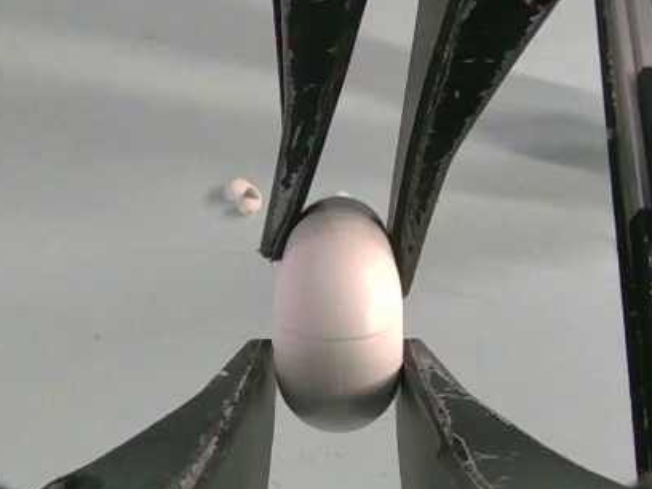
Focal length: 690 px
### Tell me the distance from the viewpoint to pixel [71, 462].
37.7 cm

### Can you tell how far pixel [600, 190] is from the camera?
55.1 cm

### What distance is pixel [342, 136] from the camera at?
54.2 cm

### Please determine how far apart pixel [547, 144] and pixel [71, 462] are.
43.0 cm

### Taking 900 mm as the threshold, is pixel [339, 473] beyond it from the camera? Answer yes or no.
No

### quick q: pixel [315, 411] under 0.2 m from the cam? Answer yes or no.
Yes

